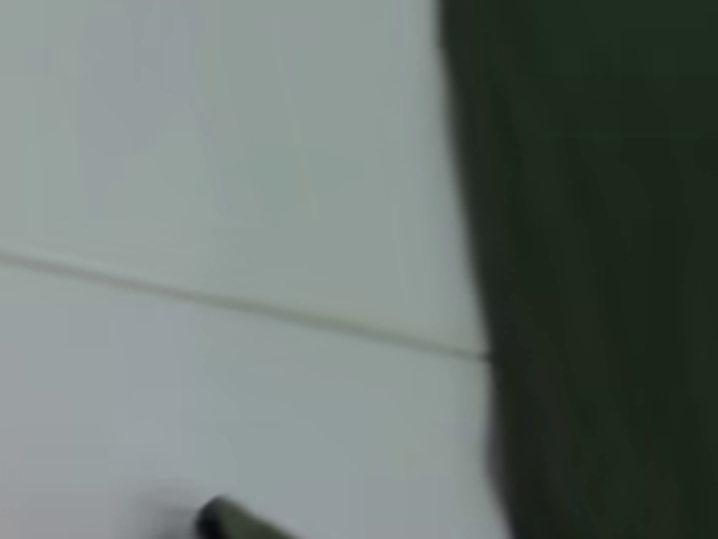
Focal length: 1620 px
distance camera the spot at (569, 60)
46.9cm

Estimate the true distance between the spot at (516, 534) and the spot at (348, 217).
8.8cm

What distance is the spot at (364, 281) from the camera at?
38.7cm

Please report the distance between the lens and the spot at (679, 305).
42.2cm

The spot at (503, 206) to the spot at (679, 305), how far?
5.0cm

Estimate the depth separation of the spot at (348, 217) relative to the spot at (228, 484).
6.2cm

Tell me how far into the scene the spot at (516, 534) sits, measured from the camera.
35.8cm

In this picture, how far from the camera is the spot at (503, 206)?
42.1cm

